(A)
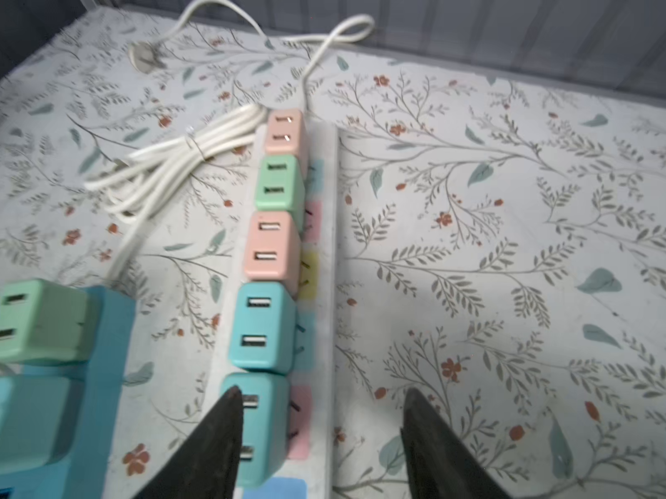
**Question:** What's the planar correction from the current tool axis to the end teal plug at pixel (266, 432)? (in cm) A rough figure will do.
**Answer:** Left 2 cm and down 4 cm

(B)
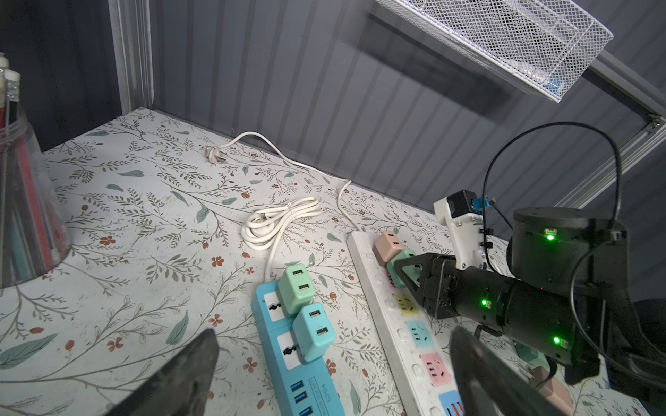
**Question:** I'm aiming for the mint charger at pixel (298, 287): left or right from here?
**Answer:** Left

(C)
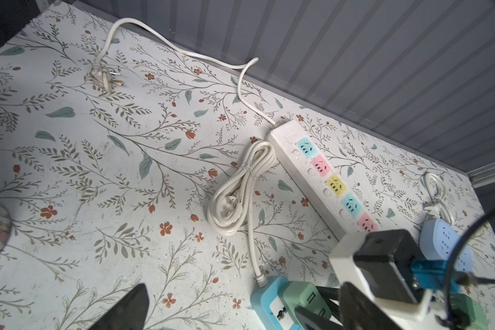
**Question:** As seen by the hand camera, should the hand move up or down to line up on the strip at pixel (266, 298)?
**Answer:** Down

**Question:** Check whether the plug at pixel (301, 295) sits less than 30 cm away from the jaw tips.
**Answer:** Yes

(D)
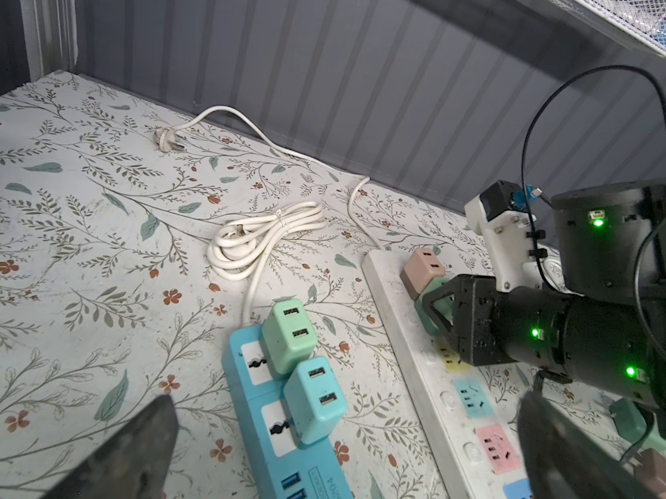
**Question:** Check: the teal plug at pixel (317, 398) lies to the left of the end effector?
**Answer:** Yes

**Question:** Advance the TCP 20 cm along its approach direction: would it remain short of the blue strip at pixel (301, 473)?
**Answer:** No

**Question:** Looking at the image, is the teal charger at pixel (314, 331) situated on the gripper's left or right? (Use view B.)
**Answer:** Left

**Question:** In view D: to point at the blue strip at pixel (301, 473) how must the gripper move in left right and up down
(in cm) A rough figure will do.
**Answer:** Left 3 cm and down 16 cm

